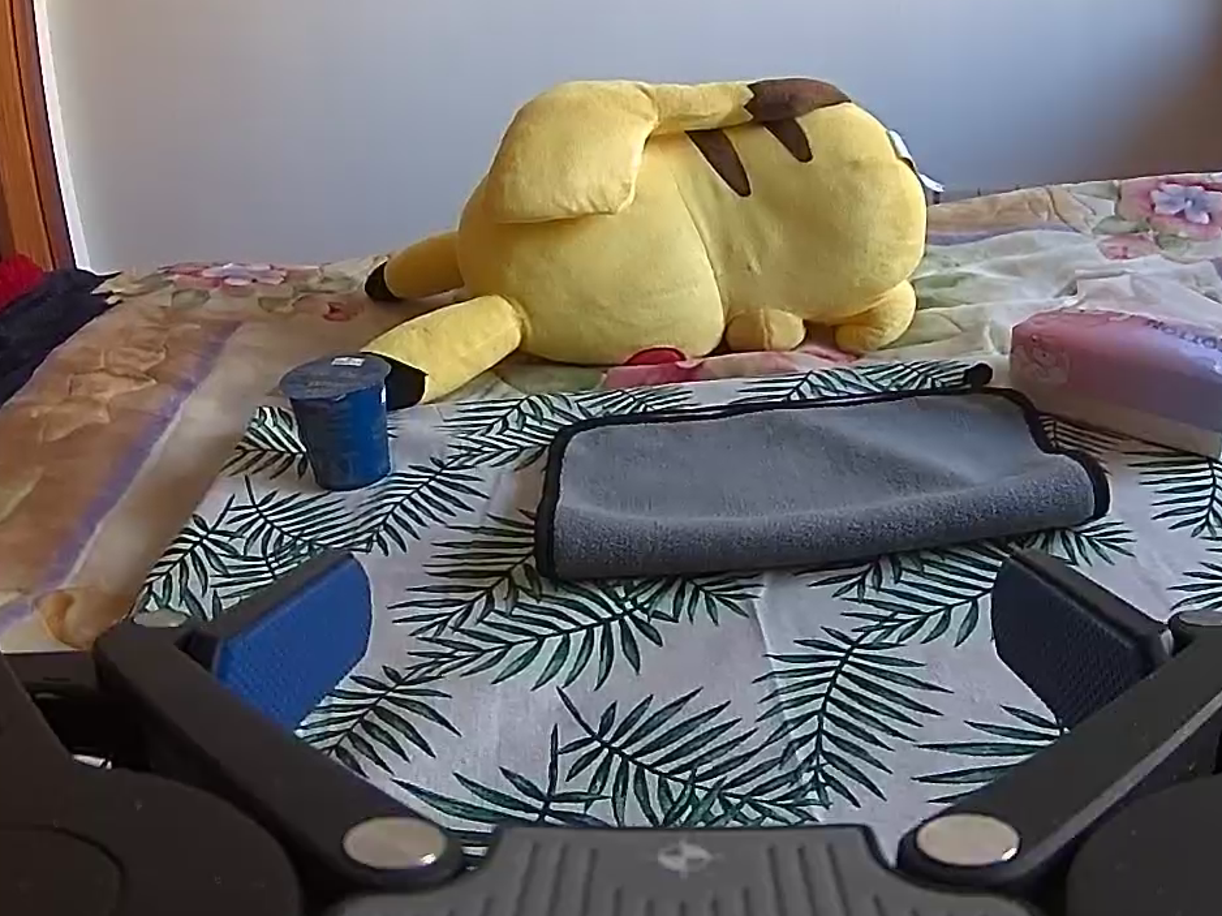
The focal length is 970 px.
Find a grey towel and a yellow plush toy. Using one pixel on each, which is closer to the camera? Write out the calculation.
Grey towel: pixel (877, 474), depth ≈ 50.3 cm
Yellow plush toy: pixel (631, 215), depth ≈ 71.1 cm
Depths: 50.3 < 71.1
Answer: grey towel
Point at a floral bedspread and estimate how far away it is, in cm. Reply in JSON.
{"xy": [38, 533], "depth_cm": 48.1}
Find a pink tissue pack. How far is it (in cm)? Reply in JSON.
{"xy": [1160, 379], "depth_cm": 52.1}
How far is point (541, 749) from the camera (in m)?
0.339
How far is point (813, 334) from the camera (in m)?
0.787
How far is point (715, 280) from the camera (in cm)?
74.3
